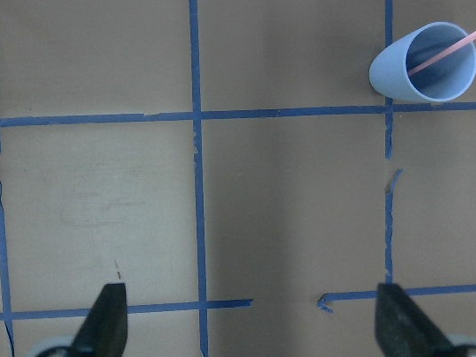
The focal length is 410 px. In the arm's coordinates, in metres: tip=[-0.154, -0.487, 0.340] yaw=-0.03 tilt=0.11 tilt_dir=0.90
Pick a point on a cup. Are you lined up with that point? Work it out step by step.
Cup: pixel (440, 83)
Going straight down, the gripper lands at: (210, 187)
Gap right in the image ≈ 0.256 m
Gap up in the image ≈ 0.117 m
Image right, in the arm's axes = (cos(yaw), sin(yaw)) = (cos(-0.03), sin(-0.03)) = (1.000, -0.030)
Image up, in the arm's axes = (-sin(yaw), cos(yaw)) = (0.030, 1.000)
Move = gap right × image right + gap up × image up = 0.256 × (1.000, -0.030) + 0.117 × (0.030, 1.000) = (0.260, 0.109) m
Target = tip + move = (-0.154, -0.487) + (0.260, 0.109) = (0.106, -0.378) m
Distance to move = √(0.260² + 0.109²) = 0.282 m
Lined up (within 0.02 m)? 0.282 ≥ 0.02, so no
